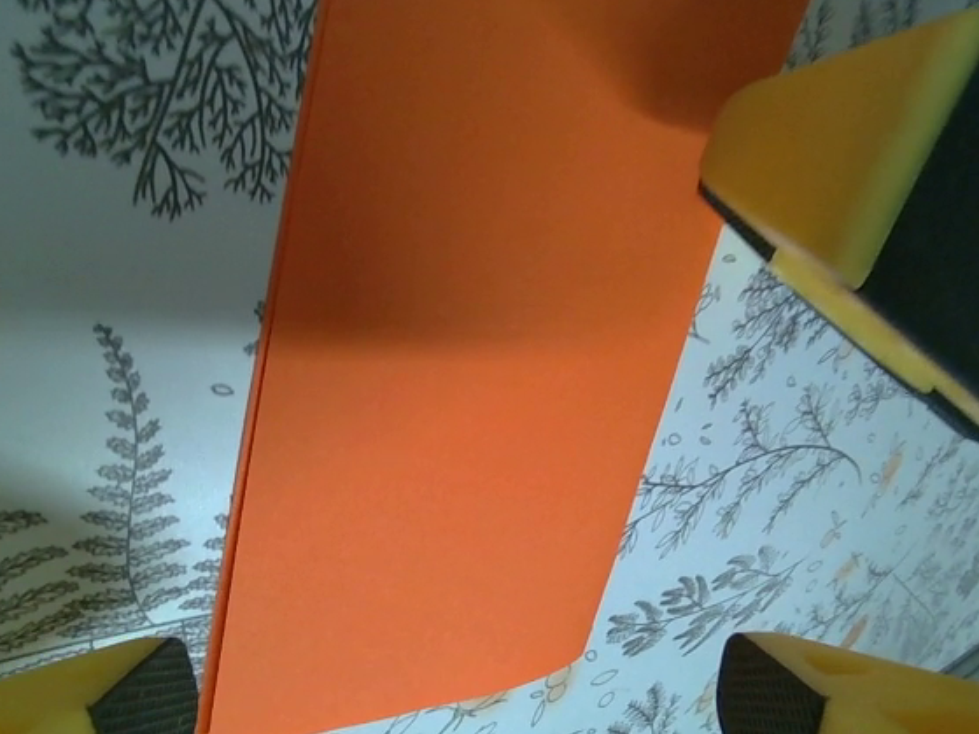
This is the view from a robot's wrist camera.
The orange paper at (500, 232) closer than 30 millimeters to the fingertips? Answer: No.
